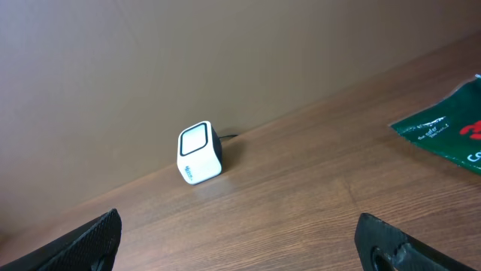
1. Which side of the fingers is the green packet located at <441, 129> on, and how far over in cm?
That's 26.4 cm to the right.
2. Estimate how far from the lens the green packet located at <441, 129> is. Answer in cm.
Maybe 31.5 cm.
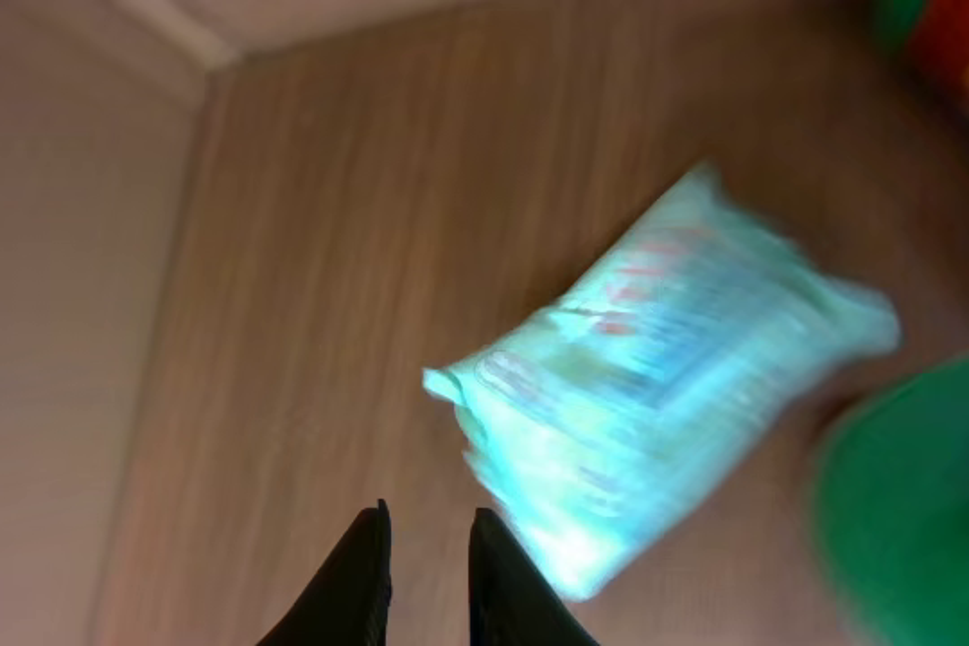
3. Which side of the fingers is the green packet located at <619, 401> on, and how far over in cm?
That's 6.3 cm to the right.
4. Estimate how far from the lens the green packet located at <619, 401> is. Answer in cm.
Maybe 19.5 cm.
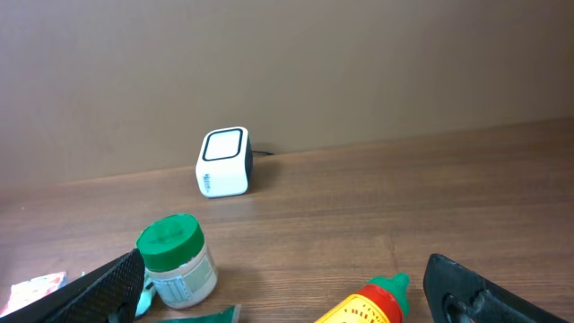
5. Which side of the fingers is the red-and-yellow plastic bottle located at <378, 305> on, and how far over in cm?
That's 7.3 cm to the right.
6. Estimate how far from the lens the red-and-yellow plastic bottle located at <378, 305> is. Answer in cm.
Maybe 22.6 cm.
